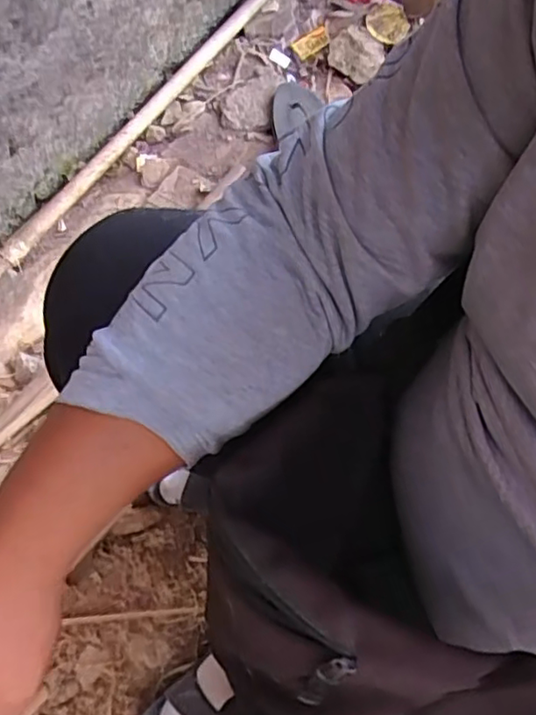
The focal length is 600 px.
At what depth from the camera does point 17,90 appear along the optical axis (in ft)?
2.474

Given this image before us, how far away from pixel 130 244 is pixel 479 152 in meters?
0.266

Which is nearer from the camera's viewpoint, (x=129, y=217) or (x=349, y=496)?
(x=349, y=496)

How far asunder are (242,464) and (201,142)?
2.464 ft

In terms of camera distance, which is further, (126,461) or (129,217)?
(129,217)

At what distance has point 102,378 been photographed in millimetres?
332

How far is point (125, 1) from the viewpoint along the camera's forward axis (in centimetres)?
82.9

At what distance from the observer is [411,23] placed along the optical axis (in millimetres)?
1056

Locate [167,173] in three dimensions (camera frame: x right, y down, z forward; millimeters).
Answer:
(-157, -291, 938)

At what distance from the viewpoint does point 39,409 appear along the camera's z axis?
76.9 centimetres

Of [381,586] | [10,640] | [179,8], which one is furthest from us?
[179,8]

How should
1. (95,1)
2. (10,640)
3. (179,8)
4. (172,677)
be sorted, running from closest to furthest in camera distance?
(10,640), (172,677), (95,1), (179,8)

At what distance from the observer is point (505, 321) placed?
0.263m

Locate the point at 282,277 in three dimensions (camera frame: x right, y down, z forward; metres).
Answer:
(0.008, -0.044, 0.325)

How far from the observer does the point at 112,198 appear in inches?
36.15

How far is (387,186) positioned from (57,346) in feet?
0.863

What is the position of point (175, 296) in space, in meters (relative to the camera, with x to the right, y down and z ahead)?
(-0.049, -0.033, 0.323)

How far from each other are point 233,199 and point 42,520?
197mm

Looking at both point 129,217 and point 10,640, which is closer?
point 10,640

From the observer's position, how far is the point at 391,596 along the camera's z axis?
355 millimetres

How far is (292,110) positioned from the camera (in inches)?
37.38

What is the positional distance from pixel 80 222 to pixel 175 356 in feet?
2.184

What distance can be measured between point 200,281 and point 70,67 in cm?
64.5
